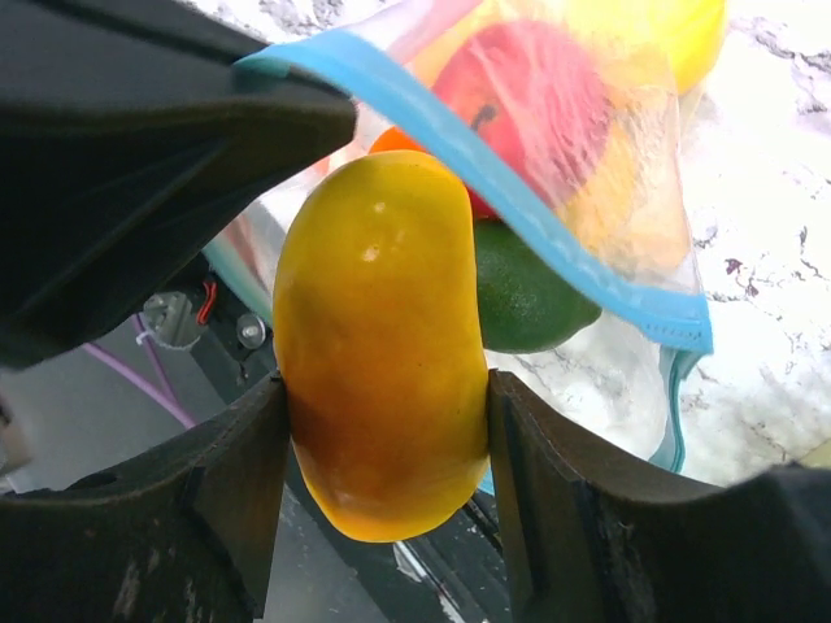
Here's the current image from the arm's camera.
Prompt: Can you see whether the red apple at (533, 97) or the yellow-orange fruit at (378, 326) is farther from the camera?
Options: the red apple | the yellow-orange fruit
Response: the red apple

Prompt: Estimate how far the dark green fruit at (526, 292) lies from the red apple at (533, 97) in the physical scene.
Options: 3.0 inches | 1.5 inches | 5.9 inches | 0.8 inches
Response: 3.0 inches

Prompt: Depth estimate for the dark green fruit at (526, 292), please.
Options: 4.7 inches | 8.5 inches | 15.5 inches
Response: 8.5 inches

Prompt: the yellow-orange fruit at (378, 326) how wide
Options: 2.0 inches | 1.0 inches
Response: 2.0 inches

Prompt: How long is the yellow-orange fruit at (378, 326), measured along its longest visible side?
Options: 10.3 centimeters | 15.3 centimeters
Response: 10.3 centimeters

